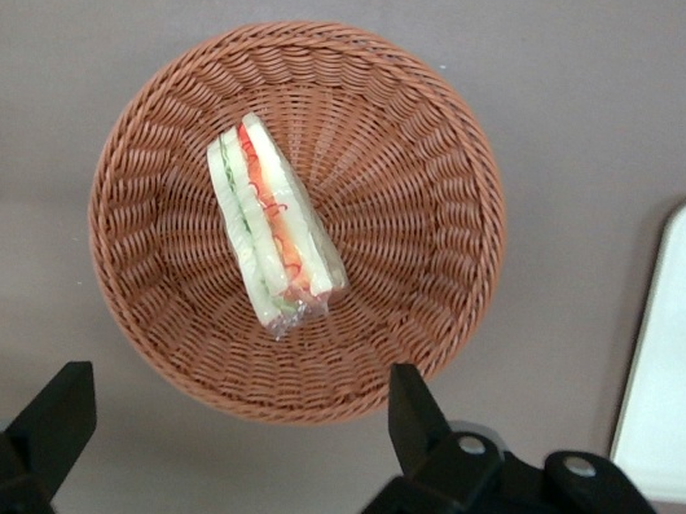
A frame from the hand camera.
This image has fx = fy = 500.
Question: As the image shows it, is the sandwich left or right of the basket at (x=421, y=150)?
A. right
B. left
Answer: B

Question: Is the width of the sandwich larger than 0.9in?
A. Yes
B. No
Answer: A

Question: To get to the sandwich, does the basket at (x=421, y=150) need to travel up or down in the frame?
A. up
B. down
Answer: B

